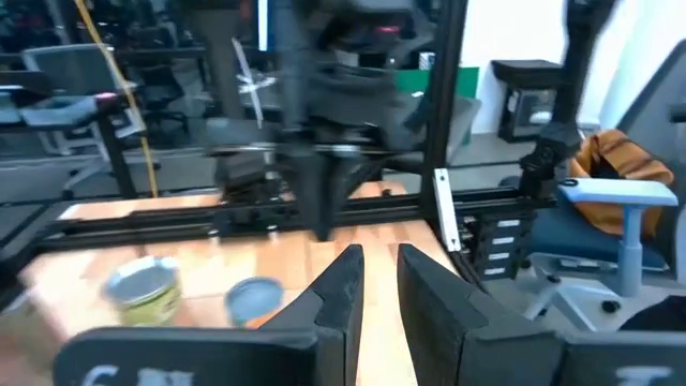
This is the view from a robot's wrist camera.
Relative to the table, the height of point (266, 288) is 10.9 cm.
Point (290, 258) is 0.0 cm above the table.
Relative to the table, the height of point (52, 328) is 13.1 cm.
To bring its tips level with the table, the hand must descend 33.3 cm.
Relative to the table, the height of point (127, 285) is 14.8 cm.
